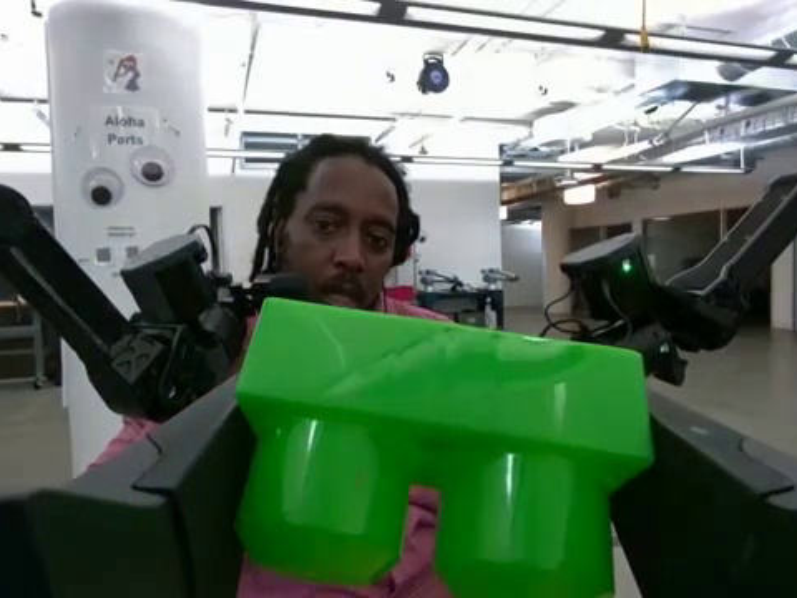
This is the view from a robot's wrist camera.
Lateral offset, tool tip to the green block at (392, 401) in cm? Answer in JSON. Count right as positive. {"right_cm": -0.7}
